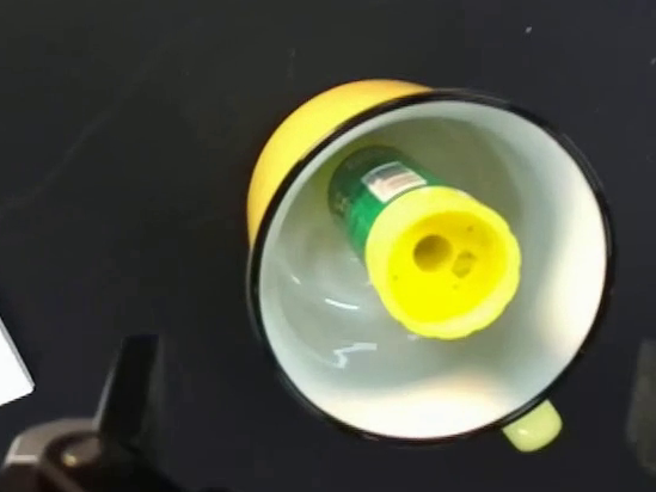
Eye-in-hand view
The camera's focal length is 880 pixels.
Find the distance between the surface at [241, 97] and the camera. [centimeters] The camera is 29.5 centimeters from the surface at [241, 97].
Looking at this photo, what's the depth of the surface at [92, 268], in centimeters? The depth is 30.4 centimeters.
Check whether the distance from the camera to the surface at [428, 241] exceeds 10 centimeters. yes
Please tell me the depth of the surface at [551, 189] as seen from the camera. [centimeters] 23.8 centimeters from the camera.
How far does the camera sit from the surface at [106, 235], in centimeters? Close to 30.1 centimeters.
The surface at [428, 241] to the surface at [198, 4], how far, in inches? Approximately 5.1 inches.
